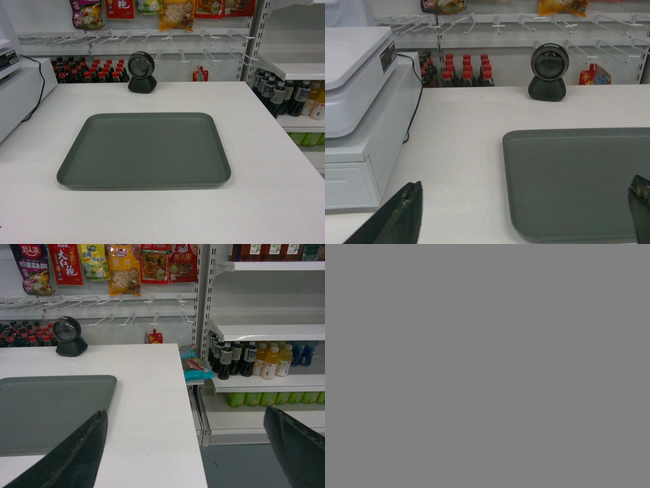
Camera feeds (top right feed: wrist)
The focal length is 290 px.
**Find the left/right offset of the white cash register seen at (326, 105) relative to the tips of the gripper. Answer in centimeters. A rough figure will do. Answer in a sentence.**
The lateral shift required before the jaws line up with the white cash register seen at (326, 105) is 20 centimeters to the left.

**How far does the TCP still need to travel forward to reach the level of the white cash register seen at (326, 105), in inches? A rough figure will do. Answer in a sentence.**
The gripper's remaining advance to be level with the white cash register seen at (326, 105) is 9 inches.

